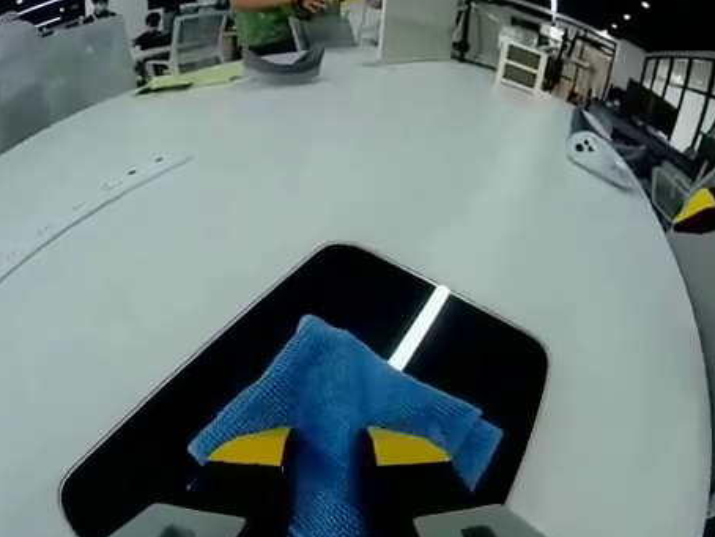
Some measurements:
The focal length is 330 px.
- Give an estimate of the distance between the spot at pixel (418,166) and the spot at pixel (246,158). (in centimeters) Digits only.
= 18.1
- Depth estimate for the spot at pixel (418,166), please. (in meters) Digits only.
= 0.343
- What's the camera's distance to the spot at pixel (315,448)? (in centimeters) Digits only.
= 11.2
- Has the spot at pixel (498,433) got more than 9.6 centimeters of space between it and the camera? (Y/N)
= Y
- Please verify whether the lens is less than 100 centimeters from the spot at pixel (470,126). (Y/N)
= Y
